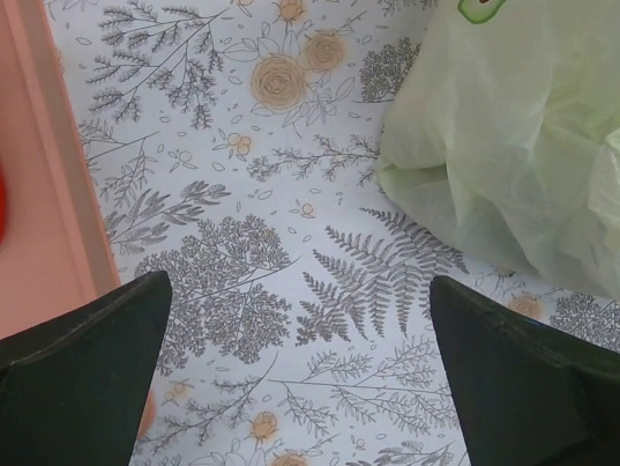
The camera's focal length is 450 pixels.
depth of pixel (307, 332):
33.2 centimetres.
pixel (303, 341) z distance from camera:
33.2 centimetres.
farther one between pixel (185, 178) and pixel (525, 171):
Pixel (185, 178).
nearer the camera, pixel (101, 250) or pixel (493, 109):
Pixel (493, 109).
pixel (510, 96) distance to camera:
21.0 centimetres.
